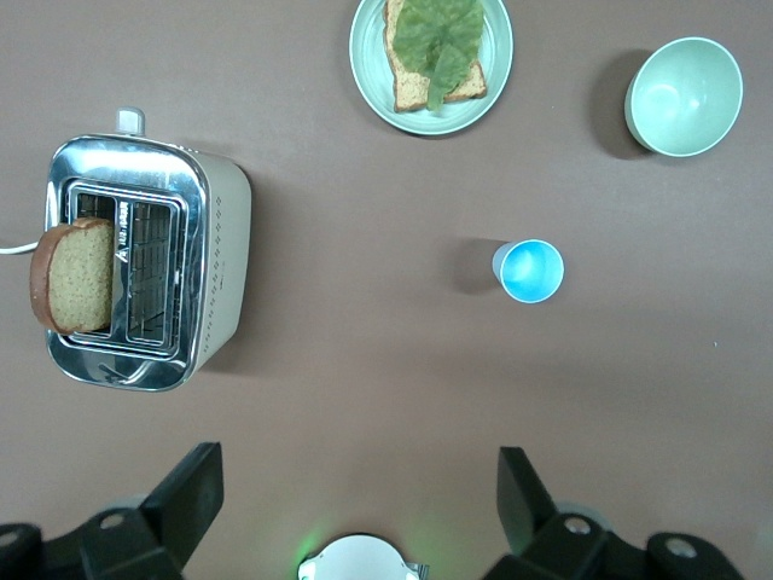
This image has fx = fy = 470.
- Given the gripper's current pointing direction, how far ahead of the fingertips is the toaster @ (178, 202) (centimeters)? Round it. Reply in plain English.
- Projected onto the approach axis, the distance from the fingertips to the toaster @ (178, 202) comes to 29 centimeters.
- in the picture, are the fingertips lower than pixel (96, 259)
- Yes.
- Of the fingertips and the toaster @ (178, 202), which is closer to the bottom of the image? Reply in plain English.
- The fingertips are closer to the bottom edge than the toaster @ (178, 202).
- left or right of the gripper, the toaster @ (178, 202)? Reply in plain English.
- To grasp the toaster @ (178, 202), the jaws have to slide left.
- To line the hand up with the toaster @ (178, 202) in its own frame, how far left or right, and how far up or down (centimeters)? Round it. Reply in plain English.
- In the gripper's frame, pointing the fingers straight at the toaster @ (178, 202) calls for a shift of 19 centimeters left and 13 centimeters up.
